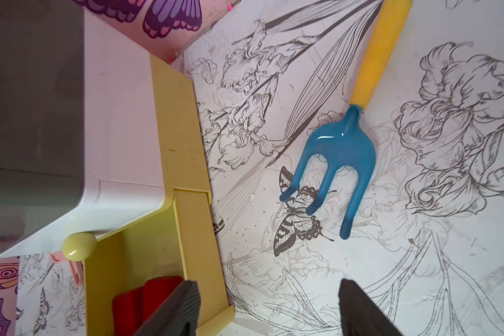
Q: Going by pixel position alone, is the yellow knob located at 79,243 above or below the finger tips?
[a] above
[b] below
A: a
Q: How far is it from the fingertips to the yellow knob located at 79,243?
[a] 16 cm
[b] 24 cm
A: b
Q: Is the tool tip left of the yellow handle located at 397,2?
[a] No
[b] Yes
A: b
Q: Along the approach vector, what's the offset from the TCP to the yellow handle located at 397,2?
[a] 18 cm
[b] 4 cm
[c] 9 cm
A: a
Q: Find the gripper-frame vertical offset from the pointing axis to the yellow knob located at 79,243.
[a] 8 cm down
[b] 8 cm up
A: a
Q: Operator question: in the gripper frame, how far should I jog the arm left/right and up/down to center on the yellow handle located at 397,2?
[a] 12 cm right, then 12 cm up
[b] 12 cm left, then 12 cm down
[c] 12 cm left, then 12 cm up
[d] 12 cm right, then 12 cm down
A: a
